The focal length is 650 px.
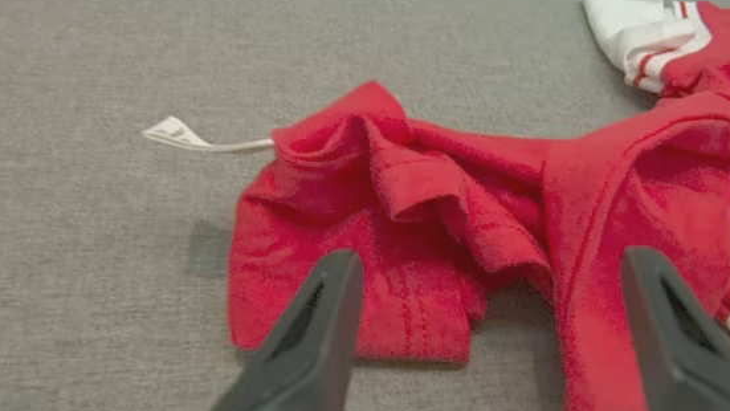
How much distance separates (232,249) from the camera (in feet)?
0.570

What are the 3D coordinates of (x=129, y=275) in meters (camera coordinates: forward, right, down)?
(0.204, -0.065, 0.020)

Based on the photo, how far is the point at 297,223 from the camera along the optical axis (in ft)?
0.580

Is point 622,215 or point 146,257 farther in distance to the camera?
point 146,257

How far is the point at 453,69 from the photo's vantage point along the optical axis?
0.974 feet

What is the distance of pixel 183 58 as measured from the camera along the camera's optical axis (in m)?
0.288

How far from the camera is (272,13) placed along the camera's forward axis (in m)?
0.328

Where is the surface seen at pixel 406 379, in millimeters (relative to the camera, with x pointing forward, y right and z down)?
(184, 12, 48)

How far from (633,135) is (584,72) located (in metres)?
0.147

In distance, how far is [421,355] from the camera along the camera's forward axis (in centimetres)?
18.0

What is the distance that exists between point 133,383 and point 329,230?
0.201ft

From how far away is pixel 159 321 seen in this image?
0.194 meters

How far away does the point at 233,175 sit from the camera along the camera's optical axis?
0.235 meters

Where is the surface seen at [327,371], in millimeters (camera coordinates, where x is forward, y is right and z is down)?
(87, -4, 21)

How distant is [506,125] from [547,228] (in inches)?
4.00

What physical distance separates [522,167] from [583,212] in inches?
0.92

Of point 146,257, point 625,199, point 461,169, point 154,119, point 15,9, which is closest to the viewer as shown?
point 625,199

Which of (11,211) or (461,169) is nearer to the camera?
(461,169)

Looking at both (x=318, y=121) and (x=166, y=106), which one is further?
(x=166, y=106)

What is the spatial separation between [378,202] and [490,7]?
0.221 m

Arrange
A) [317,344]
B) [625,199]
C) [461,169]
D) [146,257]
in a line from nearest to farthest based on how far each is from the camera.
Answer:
[317,344]
[625,199]
[461,169]
[146,257]

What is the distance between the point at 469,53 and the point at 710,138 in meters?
0.144

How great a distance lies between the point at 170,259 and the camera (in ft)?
0.686
